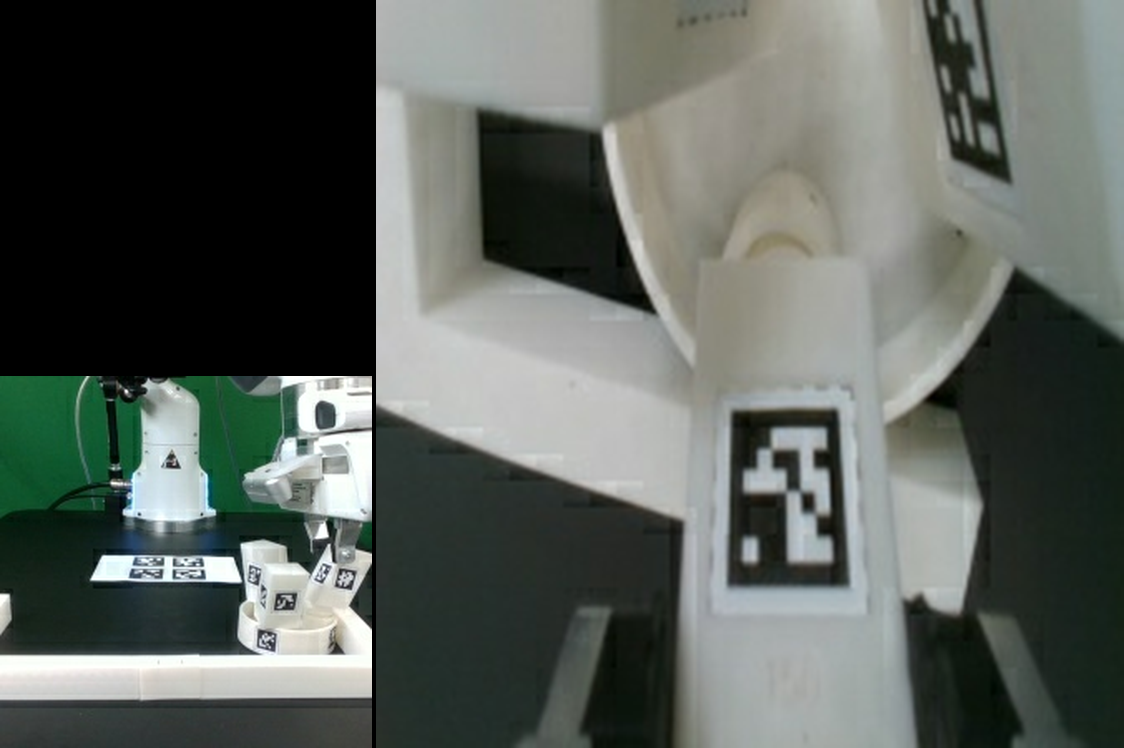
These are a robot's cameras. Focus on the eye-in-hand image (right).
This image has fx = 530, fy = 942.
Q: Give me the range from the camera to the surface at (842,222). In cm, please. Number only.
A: 14
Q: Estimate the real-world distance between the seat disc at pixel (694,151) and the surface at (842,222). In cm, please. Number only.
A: 4
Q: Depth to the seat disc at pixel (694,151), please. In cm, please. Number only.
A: 15
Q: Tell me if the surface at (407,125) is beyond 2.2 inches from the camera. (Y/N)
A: Y
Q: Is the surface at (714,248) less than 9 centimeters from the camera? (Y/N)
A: N
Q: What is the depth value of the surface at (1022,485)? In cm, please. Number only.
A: 16
